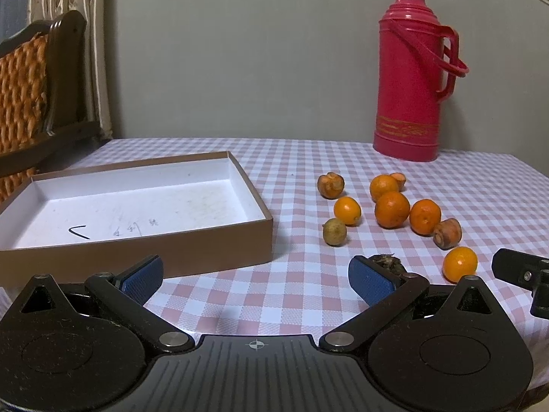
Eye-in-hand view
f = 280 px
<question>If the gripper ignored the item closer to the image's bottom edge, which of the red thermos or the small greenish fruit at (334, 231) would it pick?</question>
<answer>the red thermos</answer>
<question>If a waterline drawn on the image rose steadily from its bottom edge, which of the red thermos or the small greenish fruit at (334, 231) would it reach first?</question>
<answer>the small greenish fruit</answer>
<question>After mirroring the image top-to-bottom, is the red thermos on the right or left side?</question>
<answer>right</answer>
